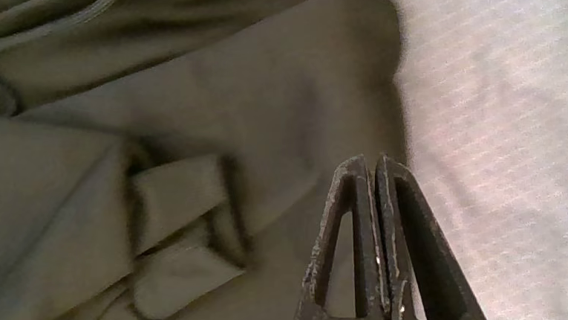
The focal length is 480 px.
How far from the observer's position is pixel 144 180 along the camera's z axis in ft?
0.803

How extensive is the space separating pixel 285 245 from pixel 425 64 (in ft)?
0.410

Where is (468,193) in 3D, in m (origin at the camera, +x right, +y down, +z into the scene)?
(0.103, 0.018, 0.257)

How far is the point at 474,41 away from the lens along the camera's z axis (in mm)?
255

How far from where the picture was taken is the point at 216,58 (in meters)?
0.237

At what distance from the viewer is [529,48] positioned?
24.9 centimetres

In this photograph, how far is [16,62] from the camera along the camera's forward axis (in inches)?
11.08

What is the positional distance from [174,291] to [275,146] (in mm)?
92

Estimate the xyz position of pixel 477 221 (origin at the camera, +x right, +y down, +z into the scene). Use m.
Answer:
(0.109, 0.034, 0.256)

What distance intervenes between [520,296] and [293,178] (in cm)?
14.4

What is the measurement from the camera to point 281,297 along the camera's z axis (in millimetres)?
254

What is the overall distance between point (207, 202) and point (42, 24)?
0.400ft

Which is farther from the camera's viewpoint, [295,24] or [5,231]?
[5,231]

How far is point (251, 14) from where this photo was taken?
0.828ft

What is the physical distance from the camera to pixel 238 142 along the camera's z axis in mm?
248

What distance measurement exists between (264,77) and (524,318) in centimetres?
19.3

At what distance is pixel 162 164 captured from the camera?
10.36 inches

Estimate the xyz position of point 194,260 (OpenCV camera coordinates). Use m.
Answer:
(-0.045, 0.051, 0.248)

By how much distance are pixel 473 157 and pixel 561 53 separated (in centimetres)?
7.2
